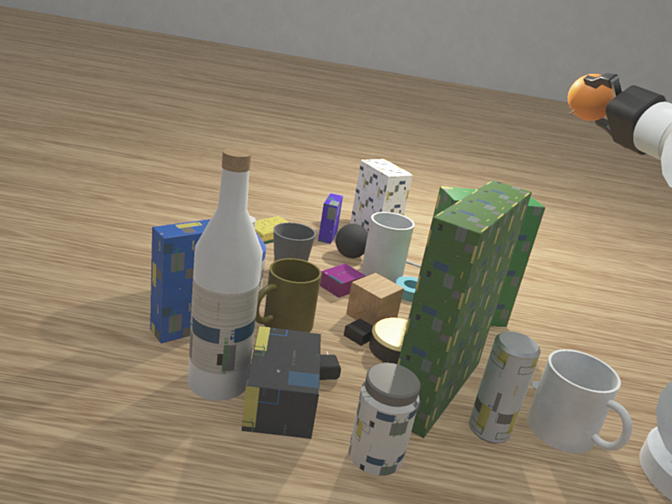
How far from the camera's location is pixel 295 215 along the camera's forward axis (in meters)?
1.283

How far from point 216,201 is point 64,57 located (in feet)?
5.458

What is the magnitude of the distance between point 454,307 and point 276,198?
0.798m

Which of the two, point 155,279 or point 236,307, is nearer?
point 236,307

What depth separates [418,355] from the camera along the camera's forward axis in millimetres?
675

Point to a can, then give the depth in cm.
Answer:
(504, 386), 68.0 cm

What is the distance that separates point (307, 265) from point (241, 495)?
1.223 feet

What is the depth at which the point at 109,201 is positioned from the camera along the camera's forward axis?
1203mm

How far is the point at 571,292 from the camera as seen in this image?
3.756ft

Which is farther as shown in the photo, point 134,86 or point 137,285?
point 134,86

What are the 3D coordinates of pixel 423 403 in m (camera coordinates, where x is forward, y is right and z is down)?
(0.692, 0.104, 0.179)

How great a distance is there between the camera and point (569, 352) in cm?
76.1

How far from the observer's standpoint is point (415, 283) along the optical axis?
104.5 cm

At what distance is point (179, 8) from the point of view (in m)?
3.573

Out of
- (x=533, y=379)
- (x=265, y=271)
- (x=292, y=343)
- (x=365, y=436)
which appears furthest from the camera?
(x=265, y=271)

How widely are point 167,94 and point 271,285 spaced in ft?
5.093

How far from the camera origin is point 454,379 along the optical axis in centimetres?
74.5

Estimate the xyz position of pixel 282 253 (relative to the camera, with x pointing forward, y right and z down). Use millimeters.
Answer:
(985, -90, 3)
